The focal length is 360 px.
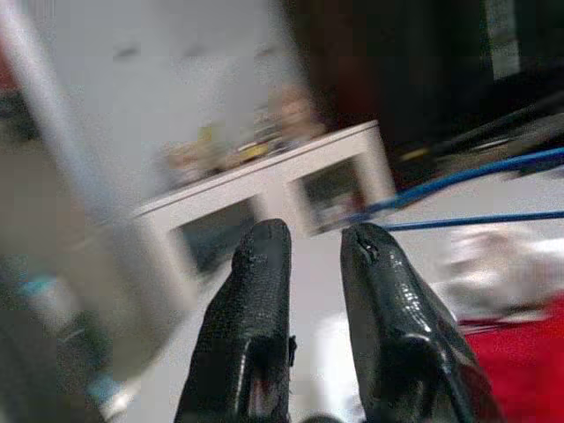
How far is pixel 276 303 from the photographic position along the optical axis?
0.212 feet

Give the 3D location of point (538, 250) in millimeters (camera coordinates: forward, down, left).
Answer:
(319, 34, -230)

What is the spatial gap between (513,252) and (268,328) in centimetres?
35.7

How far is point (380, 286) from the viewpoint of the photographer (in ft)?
0.218

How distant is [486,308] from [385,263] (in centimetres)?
35.7

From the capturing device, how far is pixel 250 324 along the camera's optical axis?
61 mm

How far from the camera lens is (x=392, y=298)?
0.210 feet

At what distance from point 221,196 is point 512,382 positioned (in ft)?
2.722

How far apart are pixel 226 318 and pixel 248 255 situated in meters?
0.018

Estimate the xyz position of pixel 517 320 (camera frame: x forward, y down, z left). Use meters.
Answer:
(0.318, 0.097, -0.210)

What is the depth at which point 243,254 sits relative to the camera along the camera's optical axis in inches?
3.10

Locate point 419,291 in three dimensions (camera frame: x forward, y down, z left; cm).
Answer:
(6.5, 1.5, -2.5)

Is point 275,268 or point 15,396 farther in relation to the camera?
point 15,396

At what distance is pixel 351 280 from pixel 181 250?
3.030 feet

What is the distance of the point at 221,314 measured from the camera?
0.064 m

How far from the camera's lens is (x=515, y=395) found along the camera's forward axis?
214mm

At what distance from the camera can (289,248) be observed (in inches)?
3.37

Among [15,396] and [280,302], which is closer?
[280,302]

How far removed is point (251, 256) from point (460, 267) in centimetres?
35.9

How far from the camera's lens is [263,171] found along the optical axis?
1.017m
